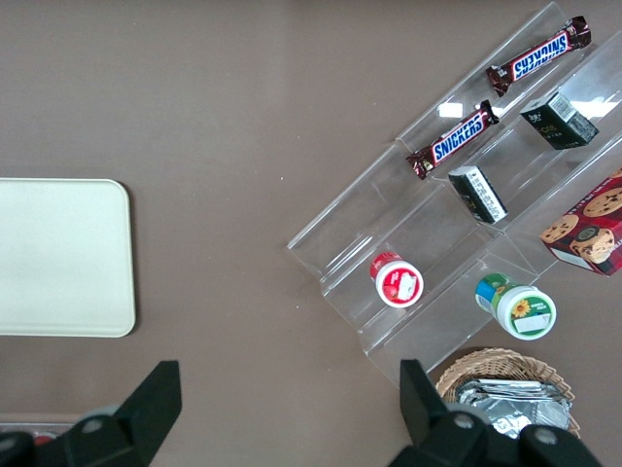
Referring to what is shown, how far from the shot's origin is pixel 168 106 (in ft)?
1.930

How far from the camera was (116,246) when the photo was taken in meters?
0.618

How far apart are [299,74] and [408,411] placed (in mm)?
537

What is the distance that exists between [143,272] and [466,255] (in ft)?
1.683

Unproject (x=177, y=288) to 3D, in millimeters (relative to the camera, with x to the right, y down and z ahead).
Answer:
(-227, 94, 627)

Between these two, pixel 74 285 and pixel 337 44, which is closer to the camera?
pixel 337 44

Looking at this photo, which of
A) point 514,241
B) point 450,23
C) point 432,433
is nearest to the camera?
point 432,433

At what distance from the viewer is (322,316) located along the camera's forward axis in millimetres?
627

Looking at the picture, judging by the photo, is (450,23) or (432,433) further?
(450,23)

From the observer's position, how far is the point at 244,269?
620mm

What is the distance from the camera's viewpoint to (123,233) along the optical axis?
61.4cm

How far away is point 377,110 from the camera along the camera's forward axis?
581 mm

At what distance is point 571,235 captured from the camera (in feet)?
1.392

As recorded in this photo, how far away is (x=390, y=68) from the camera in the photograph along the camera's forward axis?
572 mm

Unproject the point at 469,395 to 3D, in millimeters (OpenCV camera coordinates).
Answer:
(235, 254, 597)

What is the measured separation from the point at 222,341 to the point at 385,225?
32.8cm

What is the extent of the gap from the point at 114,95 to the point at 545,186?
662 mm

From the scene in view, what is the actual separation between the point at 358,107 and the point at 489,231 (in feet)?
0.880

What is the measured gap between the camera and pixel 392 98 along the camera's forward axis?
1.898 ft

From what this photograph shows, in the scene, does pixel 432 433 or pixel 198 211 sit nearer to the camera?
pixel 432 433

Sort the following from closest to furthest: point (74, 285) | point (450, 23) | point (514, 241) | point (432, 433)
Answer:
point (432, 433)
point (514, 241)
point (450, 23)
point (74, 285)

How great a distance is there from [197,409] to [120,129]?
47.3 centimetres

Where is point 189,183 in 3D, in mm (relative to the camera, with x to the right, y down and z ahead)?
(-200, -74, 604)
